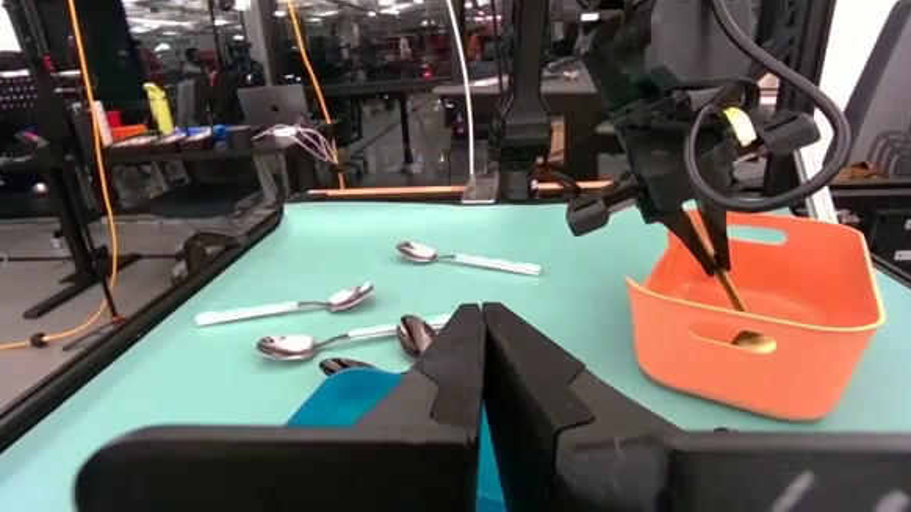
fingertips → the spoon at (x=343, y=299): 41.6 centimeters.
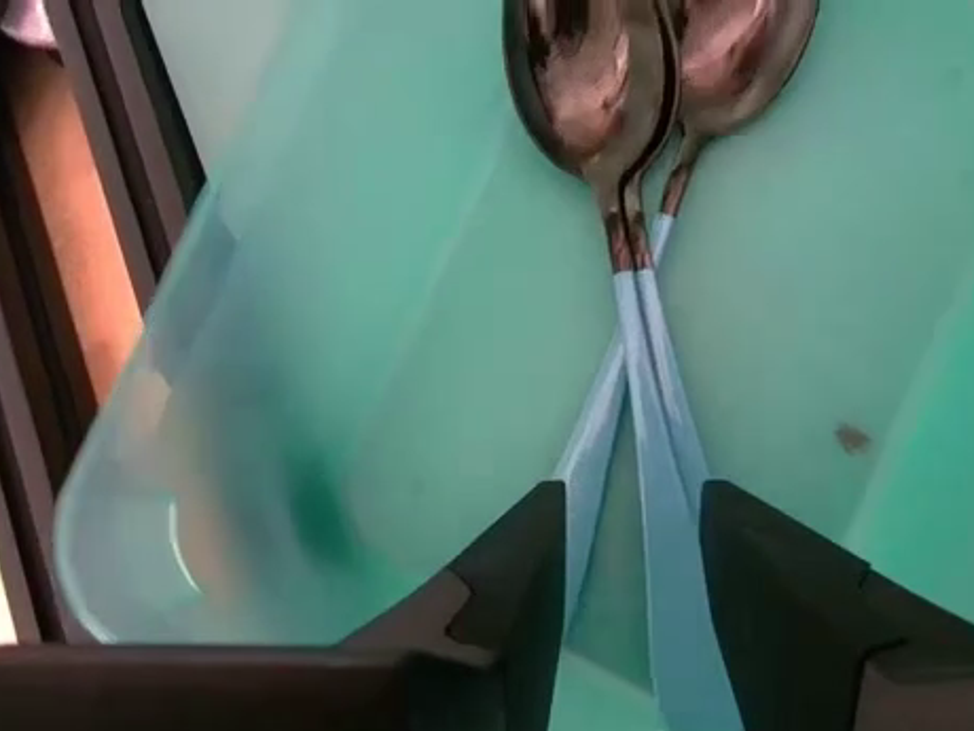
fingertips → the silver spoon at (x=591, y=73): 10.0 centimeters.
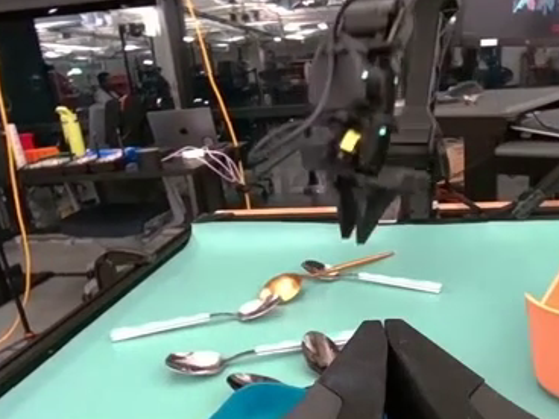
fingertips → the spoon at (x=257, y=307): 42.3 centimeters.
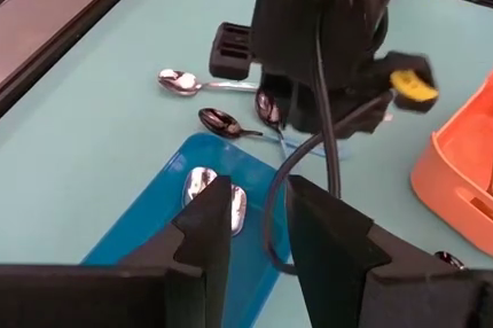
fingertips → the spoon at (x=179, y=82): 36.2 centimeters.
